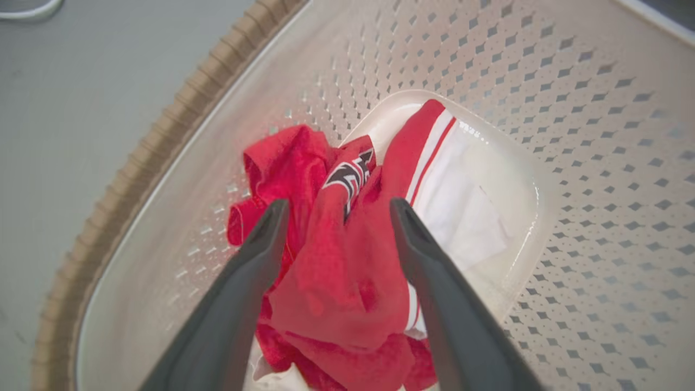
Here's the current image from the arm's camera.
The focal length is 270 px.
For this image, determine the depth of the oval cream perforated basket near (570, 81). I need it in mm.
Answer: It's about 164 mm away.
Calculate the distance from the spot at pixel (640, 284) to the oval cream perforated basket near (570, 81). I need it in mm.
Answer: I'd say 123 mm.
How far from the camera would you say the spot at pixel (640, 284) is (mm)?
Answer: I'd say 133 mm.
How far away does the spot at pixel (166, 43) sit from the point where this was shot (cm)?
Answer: About 28.2 cm.
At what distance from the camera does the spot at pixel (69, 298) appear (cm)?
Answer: Looks like 8.9 cm.
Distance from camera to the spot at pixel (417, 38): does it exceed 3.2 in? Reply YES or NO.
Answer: YES
